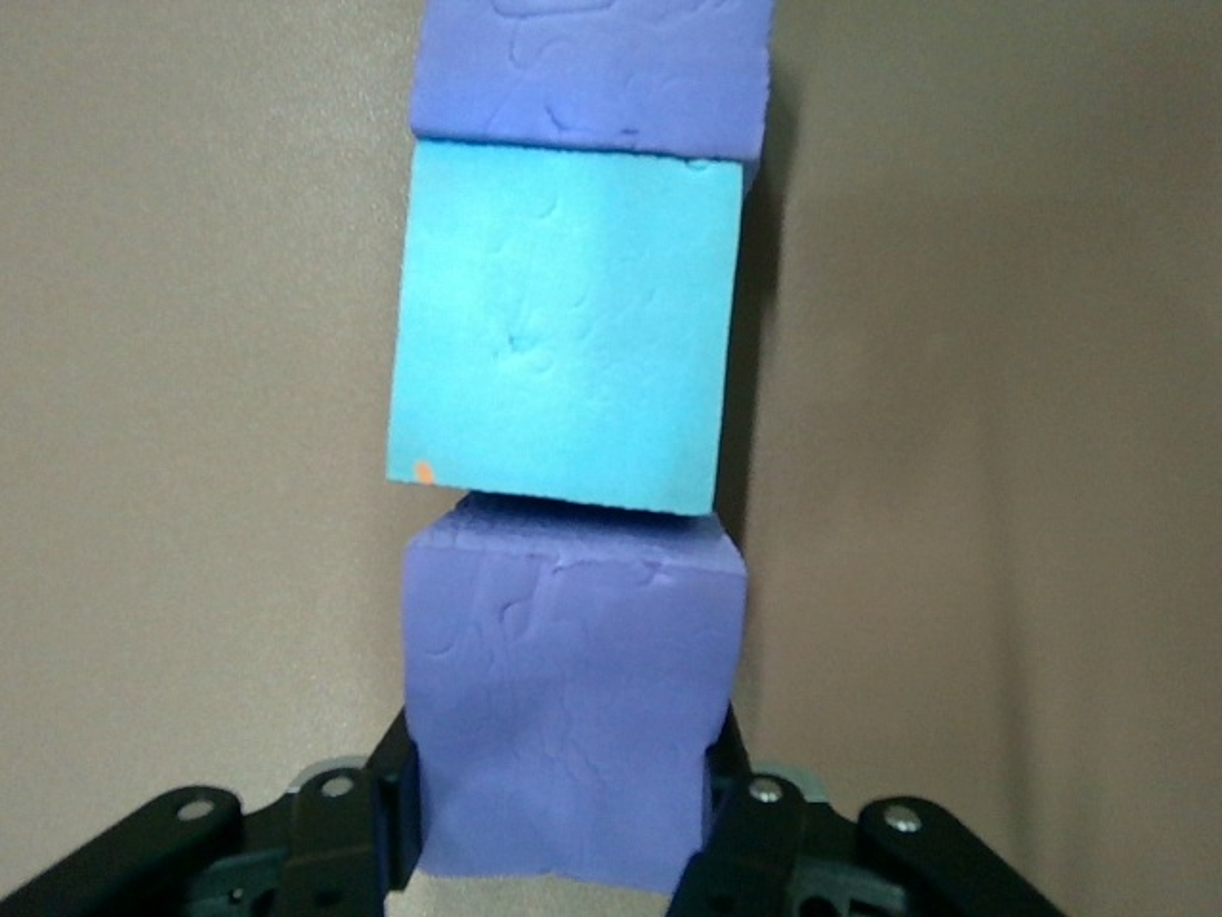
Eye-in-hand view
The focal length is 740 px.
(1) In screen terms, is the purple block seen at 575,631 up or down from the cyan block seen at 569,276? Return JSON.
Solution: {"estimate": "down"}
(2) Is the width of the cyan block seen at 569,276 larger than 4 cm? Return JSON.
Solution: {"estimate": true}
